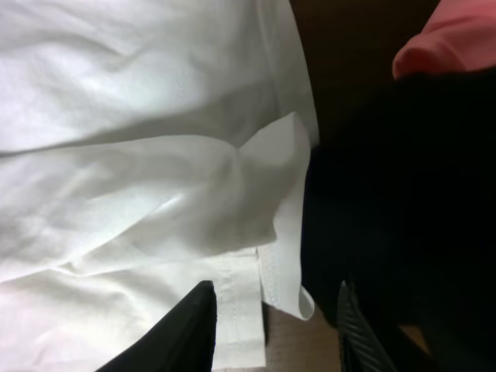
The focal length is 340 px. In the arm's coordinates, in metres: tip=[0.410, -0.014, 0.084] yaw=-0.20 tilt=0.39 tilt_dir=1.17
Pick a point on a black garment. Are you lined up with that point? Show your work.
Black garment: at (458, 206)
Where the gripper would land: (266, 247)
Gap right in the picture ~ 0.072 m
Gap up in the picture ~ 0.025 m
Picture right, in the arm's axes = (cos(yaw), sin(yaw)) = (cos(-0.20), sin(-0.20)) = (0.980, -0.199)
Picture up, in the arm's axes = (-sin(yaw), cos(yaw)) = (0.199, 0.980)
Move = gap right * picture right + gap up * picture up = 0.072 * (0.980, -0.199) + 0.025 * (0.199, 0.980) = (0.076, 0.010) m
New position = tip + move = (0.410, -0.014) + (0.076, 0.010) = (0.486, -0.004) m
Length of the move = sqrt(0.076**2 + 0.010**2) = 0.077 m
Lined up (within 0.02 m)? 0.077 >= 0.02, so no
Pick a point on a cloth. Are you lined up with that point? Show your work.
Cloth: at (481, 34)
Where the gripper would land: (266, 247)
Gap right in the picture ~ 0.093 m
Gap up in the picture ~ 0.097 m
Picture right, in the arm's axes = (cos(yaw), sin(yaw)) = (cos(-0.20), sin(-0.20)) = (0.980, -0.199)
Picture up, in the arm's axes = (-sin(yaw), cos(yaw)) = (0.199, 0.980)
Move = gap right * picture right + gap up * picture up = 0.093 * (0.980, -0.199) + 0.097 * (0.199, 0.980) = (0.110, 0.077) m
New position = tip + move = (0.410, -0.014) + (0.110, 0.077) = (0.520, 0.063) m
Length of the move = sqrt(0.110**2 + 0.077**2) = 0.134 m
Lined up (within 0.02 m)? 0.134 >= 0.02, so no
